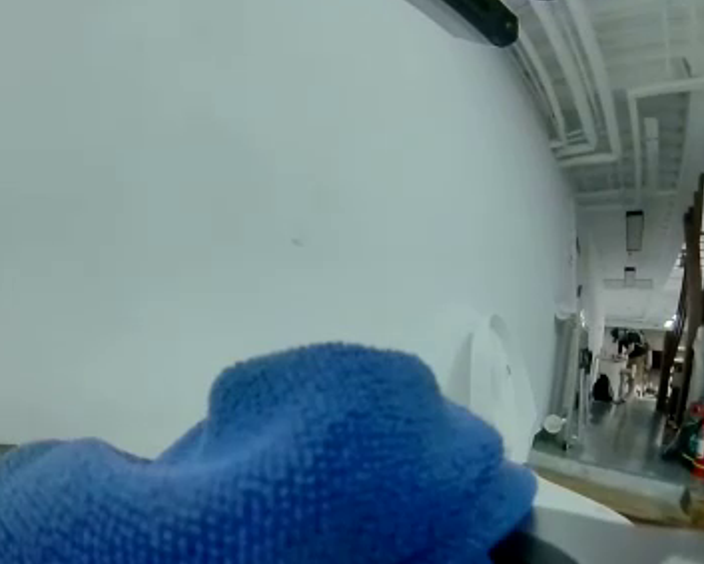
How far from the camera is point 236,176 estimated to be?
48.4 centimetres

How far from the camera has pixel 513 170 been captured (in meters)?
1.46

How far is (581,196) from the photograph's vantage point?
3.15 metres

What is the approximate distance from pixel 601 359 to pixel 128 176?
7597mm

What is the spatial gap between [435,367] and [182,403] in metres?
0.70

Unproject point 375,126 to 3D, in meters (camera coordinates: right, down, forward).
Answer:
(0.061, -0.394, 0.741)

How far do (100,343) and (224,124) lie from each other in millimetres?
394

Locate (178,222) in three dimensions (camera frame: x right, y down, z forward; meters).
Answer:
(-0.255, -0.096, 0.414)

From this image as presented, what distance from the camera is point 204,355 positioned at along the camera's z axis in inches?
16.53

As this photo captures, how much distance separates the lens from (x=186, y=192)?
0.42 m

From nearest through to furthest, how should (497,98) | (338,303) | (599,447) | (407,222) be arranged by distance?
(338,303) < (407,222) < (497,98) < (599,447)

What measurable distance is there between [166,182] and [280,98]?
11.32 inches

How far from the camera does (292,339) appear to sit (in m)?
0.53

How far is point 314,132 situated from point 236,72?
0.617 feet

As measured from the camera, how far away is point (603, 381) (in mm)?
4974

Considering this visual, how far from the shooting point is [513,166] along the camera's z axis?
147.3 centimetres

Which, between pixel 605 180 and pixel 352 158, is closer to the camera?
pixel 352 158

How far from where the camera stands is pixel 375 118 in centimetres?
74.2

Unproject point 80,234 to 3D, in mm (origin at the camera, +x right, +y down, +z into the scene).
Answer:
(-354, -79, 320)

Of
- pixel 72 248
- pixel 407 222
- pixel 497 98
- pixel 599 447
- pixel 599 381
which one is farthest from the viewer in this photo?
pixel 599 381

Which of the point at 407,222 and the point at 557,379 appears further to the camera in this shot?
the point at 557,379

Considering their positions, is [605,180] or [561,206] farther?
[605,180]

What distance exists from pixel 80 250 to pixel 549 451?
2.50 m
